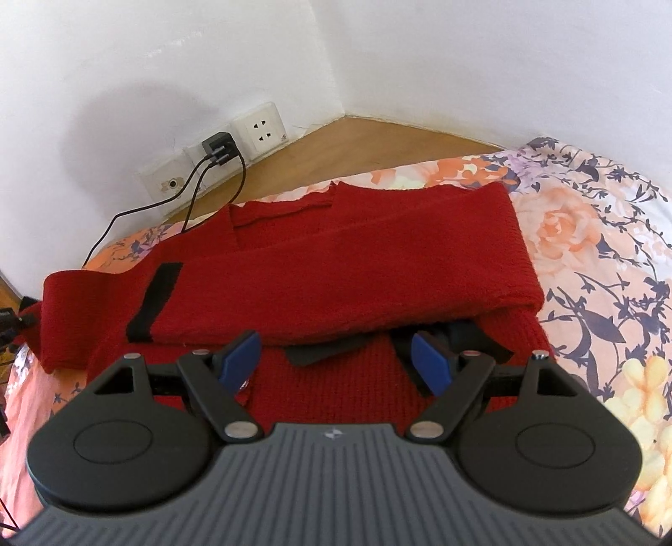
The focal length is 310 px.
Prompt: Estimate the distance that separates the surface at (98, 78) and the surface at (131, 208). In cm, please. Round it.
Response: approximately 24 cm

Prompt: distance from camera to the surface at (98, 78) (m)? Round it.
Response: approximately 0.32 m

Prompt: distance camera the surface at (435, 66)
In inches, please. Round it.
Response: approximately 15 in

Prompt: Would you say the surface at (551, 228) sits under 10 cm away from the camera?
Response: nope

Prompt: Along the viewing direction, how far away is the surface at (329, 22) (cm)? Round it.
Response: approximately 46 cm

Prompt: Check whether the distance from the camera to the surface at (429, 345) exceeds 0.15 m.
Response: nope

